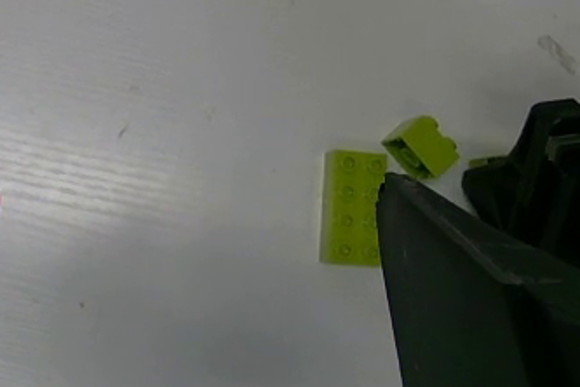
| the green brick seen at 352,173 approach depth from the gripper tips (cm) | 14 |
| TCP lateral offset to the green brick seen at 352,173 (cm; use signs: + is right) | 9 |
